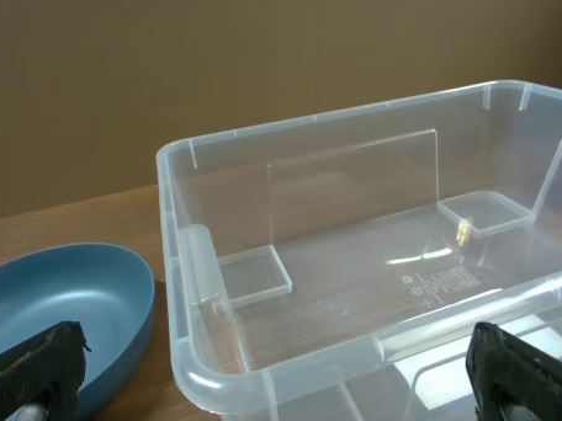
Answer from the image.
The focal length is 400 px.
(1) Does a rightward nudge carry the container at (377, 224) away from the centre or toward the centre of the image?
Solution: away from the centre
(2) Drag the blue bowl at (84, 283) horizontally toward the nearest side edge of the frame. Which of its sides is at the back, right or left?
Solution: right
